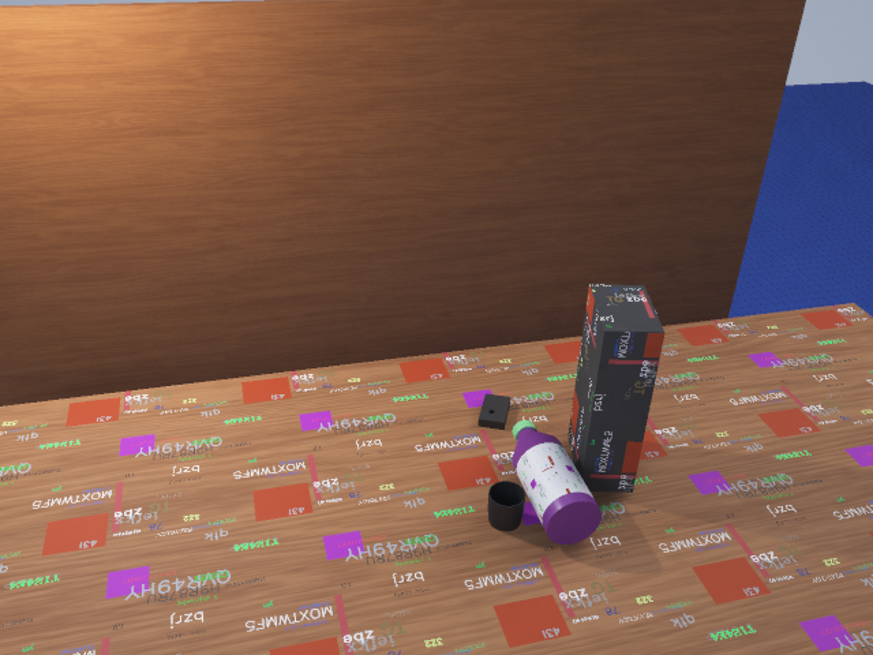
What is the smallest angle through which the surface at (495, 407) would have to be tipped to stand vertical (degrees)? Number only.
89
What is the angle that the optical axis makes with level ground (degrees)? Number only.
32
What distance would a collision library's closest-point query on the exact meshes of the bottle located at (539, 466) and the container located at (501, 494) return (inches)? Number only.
0.3
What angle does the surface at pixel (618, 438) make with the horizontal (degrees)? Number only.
90
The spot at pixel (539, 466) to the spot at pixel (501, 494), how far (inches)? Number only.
2.3
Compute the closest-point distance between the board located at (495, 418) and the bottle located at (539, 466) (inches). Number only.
1.7
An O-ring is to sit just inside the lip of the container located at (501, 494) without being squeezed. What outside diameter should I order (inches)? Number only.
1.6
